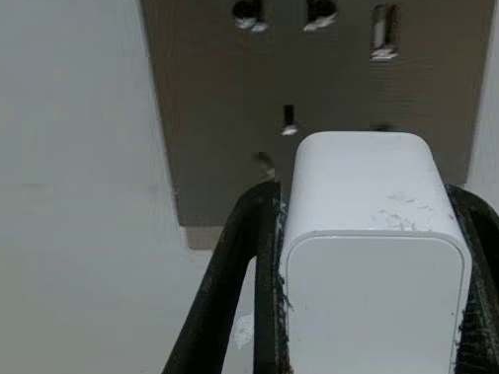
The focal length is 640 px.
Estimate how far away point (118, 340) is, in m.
0.253
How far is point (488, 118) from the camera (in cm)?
19.9
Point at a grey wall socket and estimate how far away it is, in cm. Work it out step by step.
Position in the image: (315, 56)
Opposite edges: (152, 80), (485, 68)
Apparent size = √((485 − 152)² + (80 − 68)²) = 333 px
Actual size ≈ 9.3 cm
Depth = focal length × actual size ÷ apparent size = 640 × 9.3 ÷ 333 = 17.9 cm
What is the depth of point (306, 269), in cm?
9.6
